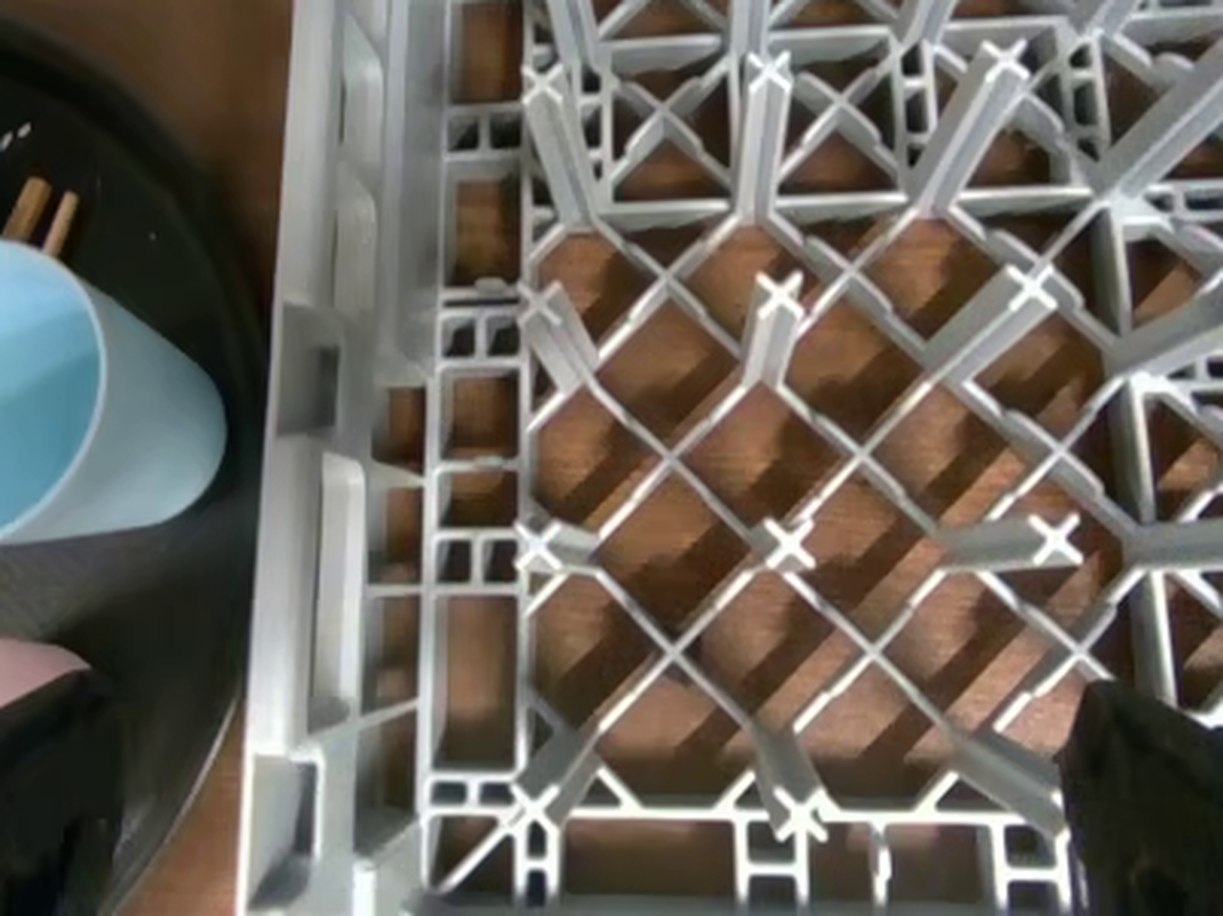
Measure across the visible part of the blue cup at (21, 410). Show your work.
Actual span ≈ 7.5 cm
Edge pixels: (1, 239), (37, 538)
Apparent span = √((37 − 1)² + (538 − 239)²) = 301 px
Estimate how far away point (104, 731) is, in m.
0.092
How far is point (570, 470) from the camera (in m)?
0.307
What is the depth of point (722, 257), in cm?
31.2
